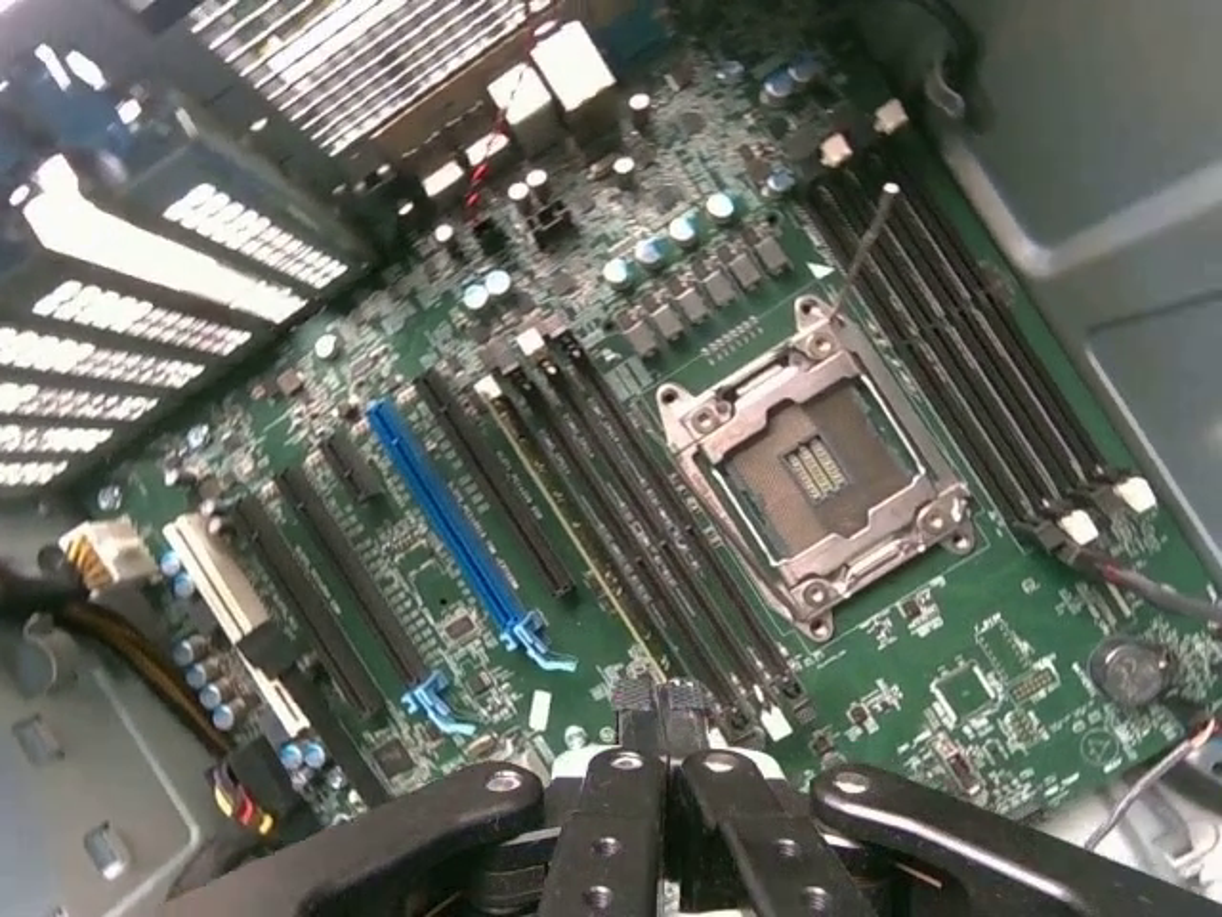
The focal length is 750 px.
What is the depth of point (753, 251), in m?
0.26
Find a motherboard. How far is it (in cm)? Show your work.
Location: (613, 440)
Opposite edges: (300, 790), (1038, 316)
Apparent size = √((1038 − 300)² + (790 − 316)²) = 877 px
Physical size ≈ 30.9 cm
Depth = focal length × physical size ÷ apparent size = 750 × 30.9 ÷ 877 = 26.4 cm
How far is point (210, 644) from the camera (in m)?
0.28
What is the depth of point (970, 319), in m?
0.25
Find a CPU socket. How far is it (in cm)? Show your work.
Location: (821, 476)
Opposite edges: (749, 363), (884, 574)
Apparent size = √((884 − 749)² + (574 − 363)²) = 250 px
Physical size ≈ 8.5 cm
Depth = focal length × physical size ÷ apparent size = 750 × 8.5 ÷ 250 = 25.5 cm
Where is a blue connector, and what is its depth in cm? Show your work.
Location: (520, 625)
Opposite edges: (368, 410), (551, 669)
Apparent size = √((551 − 368)² + (669 − 410)²) = 317 px
Physical size ≈ 10.9 cm
Depth = focal length × physical size ÷ apparent size = 750 × 10.9 ÷ 317 = 25.8 cm
